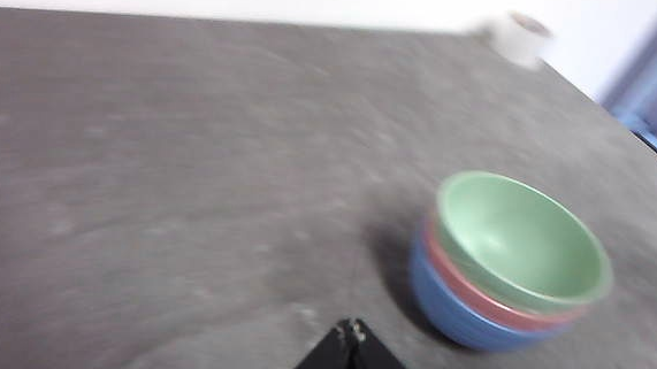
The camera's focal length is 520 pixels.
Check whether the small white roll measures more than 6 inches from side to side. Answer yes or no. -> No.
What is the true 3D distance from the red bowl at (501,314) to the blue bowl at (442,306), in inches? -> 1.9
Given the green bowl at (521,247) and the red bowl at (501,314), return the one closer to the camera. -> red bowl
